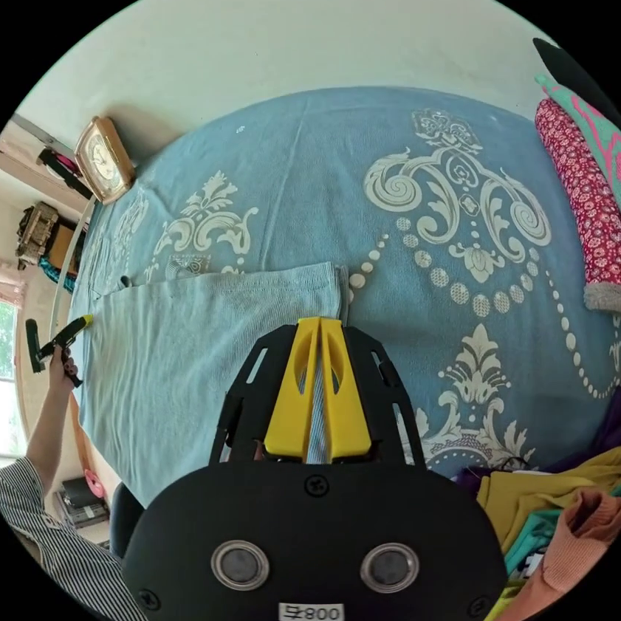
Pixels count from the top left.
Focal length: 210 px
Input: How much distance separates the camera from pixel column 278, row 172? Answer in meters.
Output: About 0.296 m from the camera.
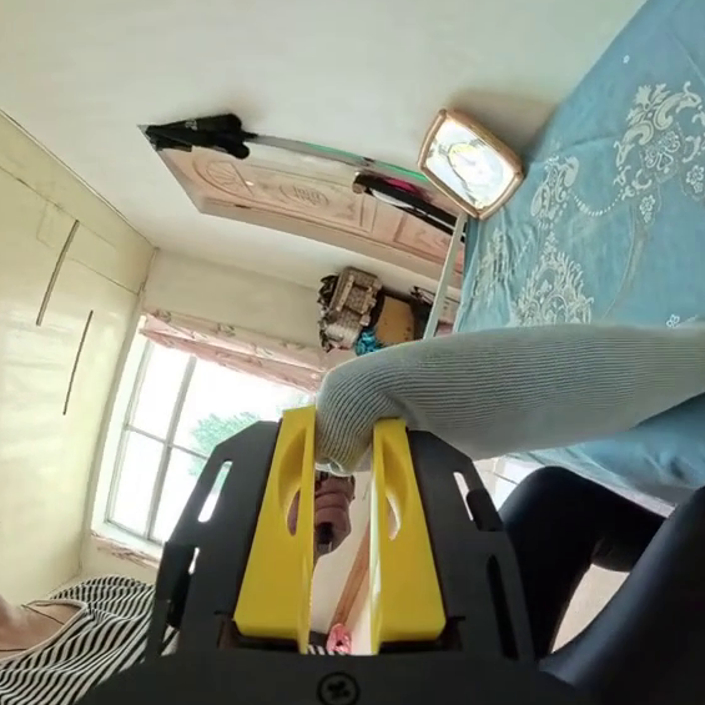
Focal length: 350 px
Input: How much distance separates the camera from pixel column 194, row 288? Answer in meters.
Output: About 3.947 m from the camera.
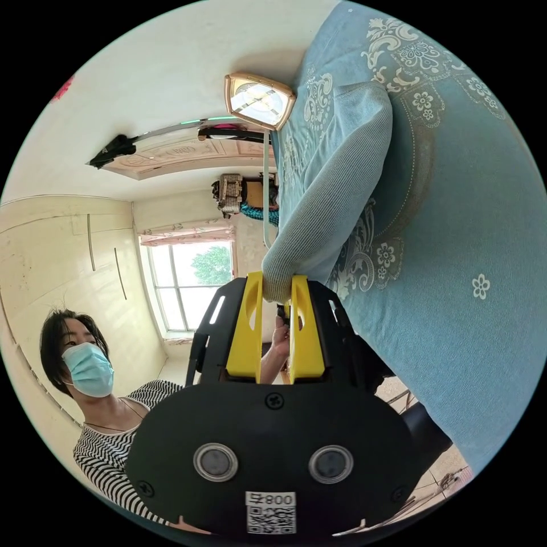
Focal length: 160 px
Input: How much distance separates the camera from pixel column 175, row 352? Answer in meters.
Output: About 4.030 m from the camera.
